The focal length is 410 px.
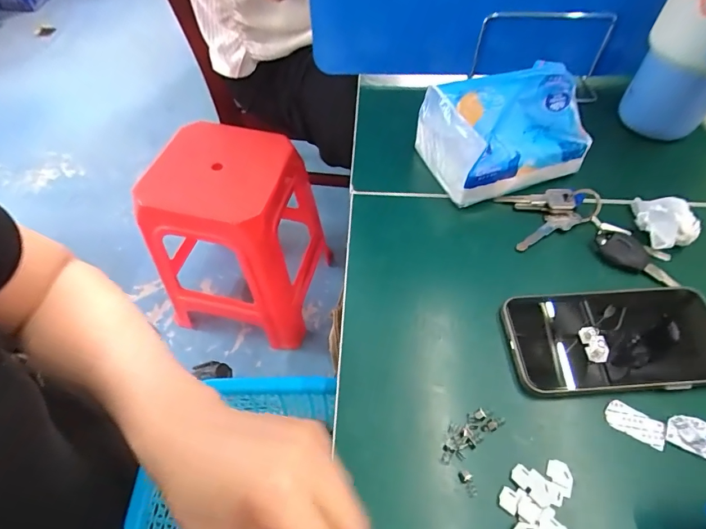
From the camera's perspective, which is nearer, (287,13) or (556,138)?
(556,138)

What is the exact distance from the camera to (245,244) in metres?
0.805

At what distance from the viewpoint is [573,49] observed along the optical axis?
51.9cm

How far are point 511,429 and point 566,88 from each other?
29.1cm

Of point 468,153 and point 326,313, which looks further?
point 326,313

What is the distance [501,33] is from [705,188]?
11.10 inches

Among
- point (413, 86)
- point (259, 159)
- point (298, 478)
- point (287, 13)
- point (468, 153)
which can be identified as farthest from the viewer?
point (259, 159)

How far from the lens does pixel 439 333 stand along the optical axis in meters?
0.313

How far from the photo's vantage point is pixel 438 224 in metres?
0.383

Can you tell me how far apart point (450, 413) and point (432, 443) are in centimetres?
2.4

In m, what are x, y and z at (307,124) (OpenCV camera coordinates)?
(-0.098, -0.305, 0.911)

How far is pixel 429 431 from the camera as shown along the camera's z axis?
0.270 metres

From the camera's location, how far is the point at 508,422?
0.271m

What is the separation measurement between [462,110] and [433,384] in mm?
230

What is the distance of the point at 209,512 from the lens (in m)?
0.185

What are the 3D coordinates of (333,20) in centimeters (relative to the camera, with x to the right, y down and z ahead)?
(-2.1, -25.8, 44.5)

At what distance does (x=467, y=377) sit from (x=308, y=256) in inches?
33.82

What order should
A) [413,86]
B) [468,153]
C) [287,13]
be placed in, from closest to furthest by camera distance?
[468,153] → [413,86] → [287,13]

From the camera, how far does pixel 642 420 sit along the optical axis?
0.272 meters

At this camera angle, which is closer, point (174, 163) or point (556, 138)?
point (556, 138)

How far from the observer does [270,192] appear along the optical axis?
0.958 metres

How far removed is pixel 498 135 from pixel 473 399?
222 millimetres

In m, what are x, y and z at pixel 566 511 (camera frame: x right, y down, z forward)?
(0.129, 0.149, 0.240)
